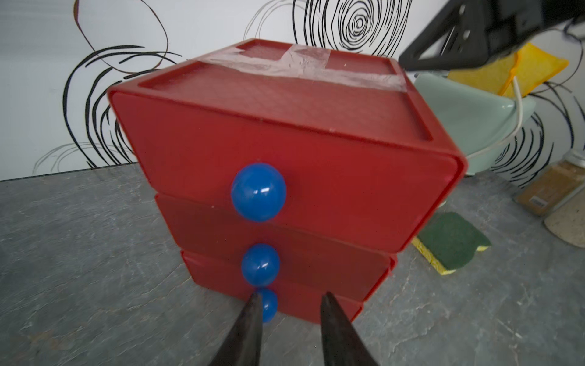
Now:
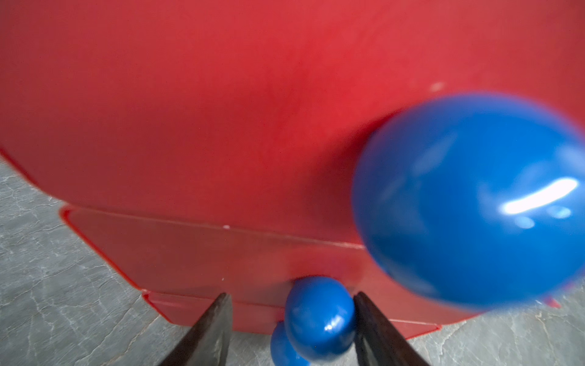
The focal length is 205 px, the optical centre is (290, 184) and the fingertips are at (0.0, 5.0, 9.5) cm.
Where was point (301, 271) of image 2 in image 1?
[253, 239]
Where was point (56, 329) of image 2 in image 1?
[134, 274]
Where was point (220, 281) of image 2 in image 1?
[216, 243]
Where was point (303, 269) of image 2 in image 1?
[253, 238]
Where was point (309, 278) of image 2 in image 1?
[257, 243]
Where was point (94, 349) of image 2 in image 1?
[151, 289]
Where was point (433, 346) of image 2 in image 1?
[386, 344]
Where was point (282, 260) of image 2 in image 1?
[243, 231]
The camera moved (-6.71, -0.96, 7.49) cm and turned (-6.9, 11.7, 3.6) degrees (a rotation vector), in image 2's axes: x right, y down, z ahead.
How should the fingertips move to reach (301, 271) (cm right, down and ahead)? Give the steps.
In image 1: (253, 239)
Lens distortion: small
Corrected for the turn = (253, 239) rotated by (6.9, -11.7, -3.6) degrees = (212, 219)
Shift in x = 212 - 301 = -89 px
Pixels from centre = 212 - 290 = -78 px
Depth = (focal length × move right - pixels from centre × move ahead) / shift = (205 × (-6.71) - (-78) × 7.49) / (-89) = (-1375.55 - (-584.22)) / (-89) = -791.33 / (-89) = 8.9 cm
Right of the camera ≈ 0.5 cm
Down from the camera ≈ 3.6 cm
From the fingertips = (right, down, depth) - fingertips = (0.5, 3.6, 8.9) - (0.0, 5.0, 9.5) = (0.5, -1.4, -0.6) cm
Would the fingertips close on that exact spot? maybe
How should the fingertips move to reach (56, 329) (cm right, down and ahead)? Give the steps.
In image 1: (134, 274)
Lens distortion: small
Corrected for the turn = (134, 274) rotated by (6.9, -11.7, -3.6) degrees = (73, 273)
Shift in y = 273 - 329 = -56 px
Pixels from centre = 273 - 184 = 89 px
Depth = (focal length × move down - pixels from centre × move ahead) / shift = (205 × (-0.96) - 89 × 7.49) / (-56) = (-196.8 - 666.61) / (-56) = -863.41 / (-56) = 15.4 cm
Right of the camera ≈ -17.7 cm
Down from the camera ≈ 10.2 cm
From the fingertips = (right, down, depth) - fingertips = (-17.7, 10.2, 15.4) - (0.0, 5.0, 9.5) = (-17.7, 5.2, 5.9) cm
Would the fingertips close on that exact spot? no
